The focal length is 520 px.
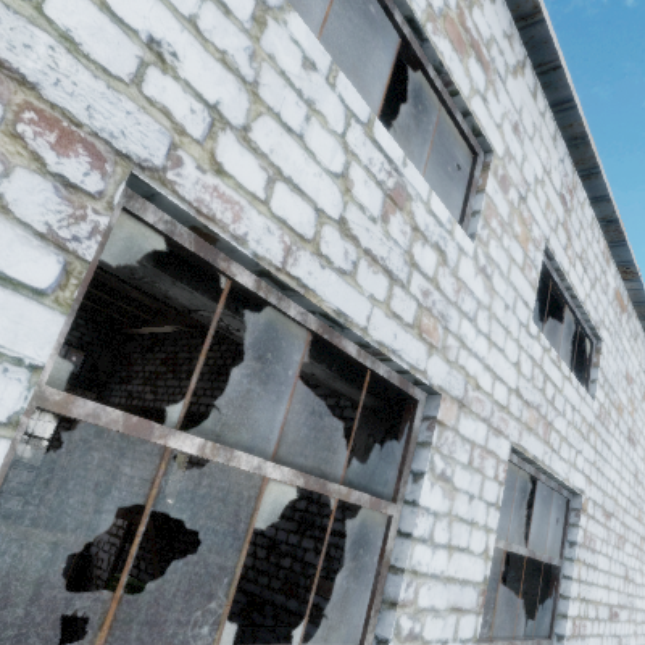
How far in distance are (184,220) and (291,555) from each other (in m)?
10.2

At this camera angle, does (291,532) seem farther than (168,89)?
Yes

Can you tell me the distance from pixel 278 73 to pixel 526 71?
3952 millimetres

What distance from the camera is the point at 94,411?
2355 mm

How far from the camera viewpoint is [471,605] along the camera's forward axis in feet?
14.8

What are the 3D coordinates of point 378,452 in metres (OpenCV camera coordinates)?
(0.58, 1.35, 5.15)

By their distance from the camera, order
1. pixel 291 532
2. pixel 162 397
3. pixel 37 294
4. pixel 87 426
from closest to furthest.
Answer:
pixel 37 294, pixel 291 532, pixel 162 397, pixel 87 426

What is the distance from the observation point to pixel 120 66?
7.92 feet

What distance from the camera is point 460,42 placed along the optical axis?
4.70m

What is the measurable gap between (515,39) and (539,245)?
2164mm

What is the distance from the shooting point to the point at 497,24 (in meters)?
5.29

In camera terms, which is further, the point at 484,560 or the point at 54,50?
the point at 484,560

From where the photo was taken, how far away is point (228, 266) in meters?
2.93

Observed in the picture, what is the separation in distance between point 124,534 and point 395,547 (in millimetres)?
13548

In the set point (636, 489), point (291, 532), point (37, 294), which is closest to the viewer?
point (37, 294)

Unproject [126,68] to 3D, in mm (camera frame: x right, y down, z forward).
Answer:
(-825, -1070, 2435)

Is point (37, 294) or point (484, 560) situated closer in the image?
point (37, 294)

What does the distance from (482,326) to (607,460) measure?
204 inches

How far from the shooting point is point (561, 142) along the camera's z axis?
6678 millimetres

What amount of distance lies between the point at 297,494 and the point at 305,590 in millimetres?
2141

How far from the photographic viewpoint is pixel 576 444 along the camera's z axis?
6.94 meters

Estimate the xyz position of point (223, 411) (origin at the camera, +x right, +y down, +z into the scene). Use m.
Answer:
(-2.79, 2.66, 14.98)

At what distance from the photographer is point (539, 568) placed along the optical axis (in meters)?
7.40
